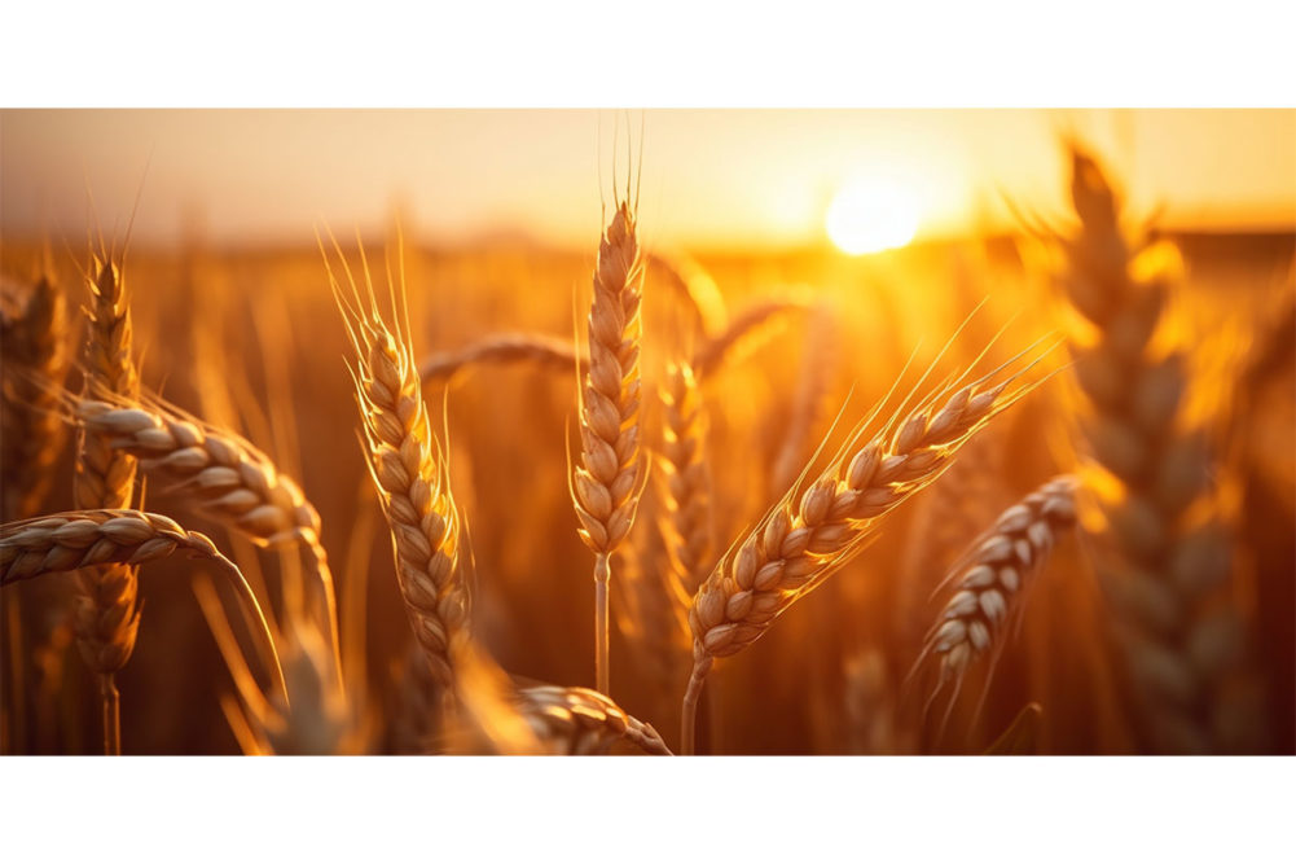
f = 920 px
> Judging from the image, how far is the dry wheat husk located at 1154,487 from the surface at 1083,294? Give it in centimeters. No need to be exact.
Approximately 3cm
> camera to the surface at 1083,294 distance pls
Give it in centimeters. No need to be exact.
Approximately 14cm
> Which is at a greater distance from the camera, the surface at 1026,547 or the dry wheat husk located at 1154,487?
The surface at 1026,547
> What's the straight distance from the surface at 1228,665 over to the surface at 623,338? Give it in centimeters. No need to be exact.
Approximately 11cm
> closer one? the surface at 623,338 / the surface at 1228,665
The surface at 1228,665
